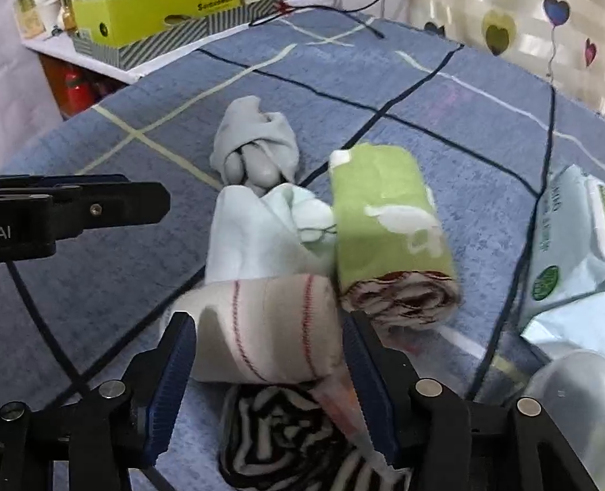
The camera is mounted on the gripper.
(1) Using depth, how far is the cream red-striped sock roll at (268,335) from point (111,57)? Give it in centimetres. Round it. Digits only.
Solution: 48
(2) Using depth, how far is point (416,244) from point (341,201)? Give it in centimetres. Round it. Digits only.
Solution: 5
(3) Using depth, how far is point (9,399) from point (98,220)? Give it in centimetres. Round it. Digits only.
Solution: 14
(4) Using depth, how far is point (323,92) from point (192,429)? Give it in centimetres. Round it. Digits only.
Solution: 31
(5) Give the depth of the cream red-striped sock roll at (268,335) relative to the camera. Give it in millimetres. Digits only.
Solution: 130
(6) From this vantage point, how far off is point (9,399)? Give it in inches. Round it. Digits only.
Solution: 5
